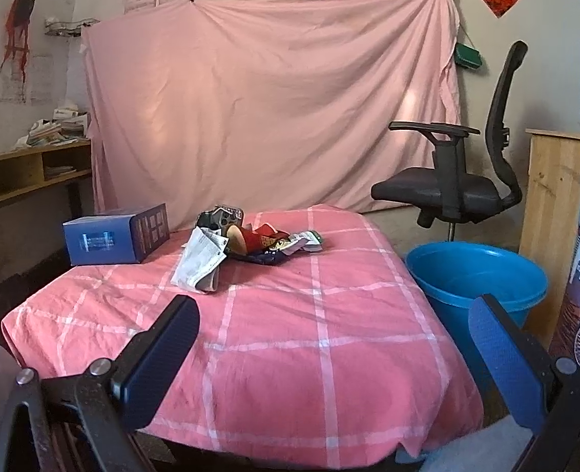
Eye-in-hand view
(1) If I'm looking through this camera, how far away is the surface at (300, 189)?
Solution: ~1430 millimetres.
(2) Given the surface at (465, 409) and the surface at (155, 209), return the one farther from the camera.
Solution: The surface at (155, 209).
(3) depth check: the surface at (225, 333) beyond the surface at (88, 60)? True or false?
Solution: False.
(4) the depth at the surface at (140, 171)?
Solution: ~1393 millimetres.
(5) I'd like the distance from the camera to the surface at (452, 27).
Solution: ~1088 millimetres.
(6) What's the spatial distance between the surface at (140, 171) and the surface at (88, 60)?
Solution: ~665 millimetres.
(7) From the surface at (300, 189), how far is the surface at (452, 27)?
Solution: ~1082 millimetres.
